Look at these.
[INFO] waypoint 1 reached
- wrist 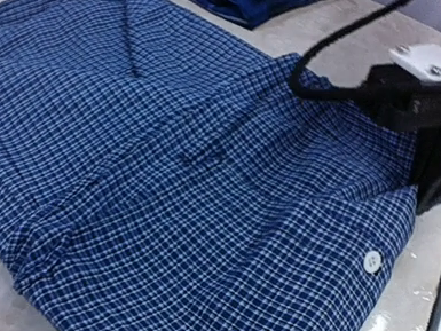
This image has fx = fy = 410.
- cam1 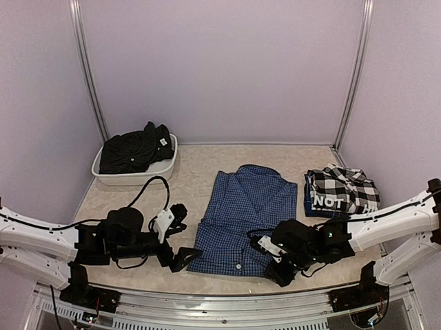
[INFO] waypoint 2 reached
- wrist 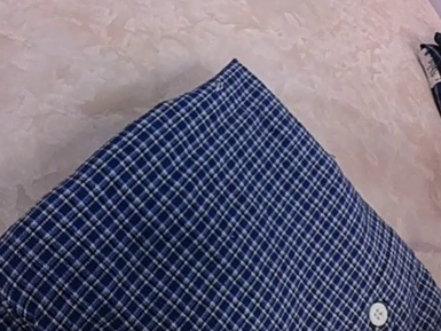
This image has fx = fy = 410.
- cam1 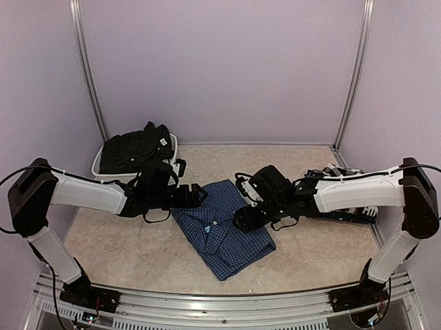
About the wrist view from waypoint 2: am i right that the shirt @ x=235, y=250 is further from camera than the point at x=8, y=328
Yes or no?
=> yes
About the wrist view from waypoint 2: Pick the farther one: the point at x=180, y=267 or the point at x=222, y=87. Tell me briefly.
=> That would be the point at x=222, y=87.
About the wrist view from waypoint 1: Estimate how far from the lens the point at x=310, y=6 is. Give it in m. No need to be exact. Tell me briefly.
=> I'd say 0.52 m.
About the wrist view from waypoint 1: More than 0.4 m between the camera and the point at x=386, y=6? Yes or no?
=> yes
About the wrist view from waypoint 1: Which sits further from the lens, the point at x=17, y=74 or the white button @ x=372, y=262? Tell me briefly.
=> Farther: the point at x=17, y=74
